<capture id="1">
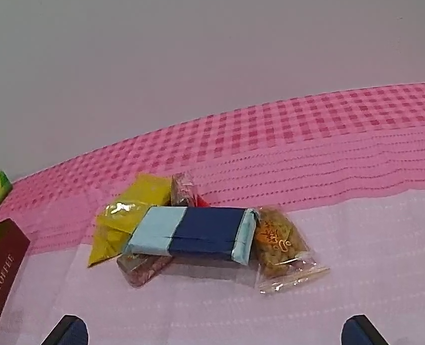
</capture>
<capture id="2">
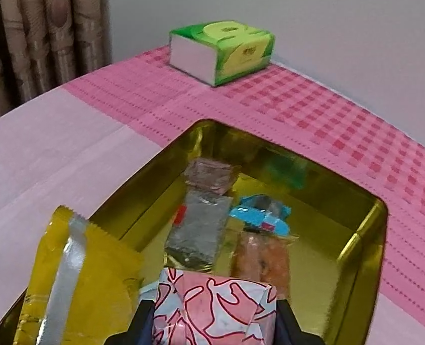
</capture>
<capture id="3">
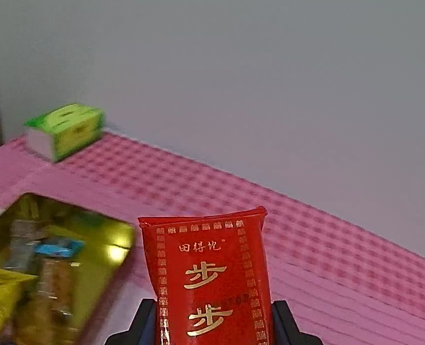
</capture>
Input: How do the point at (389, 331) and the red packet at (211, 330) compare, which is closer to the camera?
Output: red packet at (211, 330)
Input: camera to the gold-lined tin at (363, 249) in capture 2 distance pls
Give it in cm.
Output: 21.8
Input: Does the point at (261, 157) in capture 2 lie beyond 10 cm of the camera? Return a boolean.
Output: true
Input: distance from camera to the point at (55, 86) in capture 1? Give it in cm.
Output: 56.0
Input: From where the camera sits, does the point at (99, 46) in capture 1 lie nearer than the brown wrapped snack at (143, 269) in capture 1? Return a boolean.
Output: false
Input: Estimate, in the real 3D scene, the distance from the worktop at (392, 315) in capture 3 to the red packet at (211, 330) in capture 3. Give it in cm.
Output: 37.3
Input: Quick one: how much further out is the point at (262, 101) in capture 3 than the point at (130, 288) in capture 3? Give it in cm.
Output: 17.1
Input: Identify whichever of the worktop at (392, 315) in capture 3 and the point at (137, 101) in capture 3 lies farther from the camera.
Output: point at (137, 101) in capture 3
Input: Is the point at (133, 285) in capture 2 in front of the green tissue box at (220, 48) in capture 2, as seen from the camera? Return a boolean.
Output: true
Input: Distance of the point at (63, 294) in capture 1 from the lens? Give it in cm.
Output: 29.8
